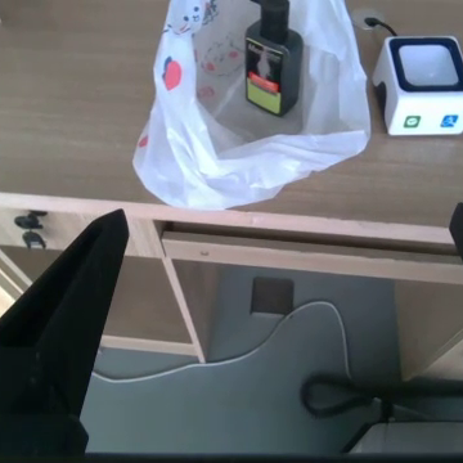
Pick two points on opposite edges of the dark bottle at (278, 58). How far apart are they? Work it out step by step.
Actual size ≈ 6.6 cm
Edges: (246, 58), (301, 58)
Size in pixels = 301 - 246 = 55 px
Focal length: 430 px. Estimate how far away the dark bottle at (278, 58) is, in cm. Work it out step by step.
Depth = focal length × actual size / size in pixels = 430 × 6.6 / 55 = 51.6 cm
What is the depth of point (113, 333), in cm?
102.5
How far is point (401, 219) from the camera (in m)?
0.463
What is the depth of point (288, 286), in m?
1.220
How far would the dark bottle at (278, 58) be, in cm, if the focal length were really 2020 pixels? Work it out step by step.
Depth = focal length × actual size / size in pixels = 2020 × 6.6 / 55 = 242.4 cm
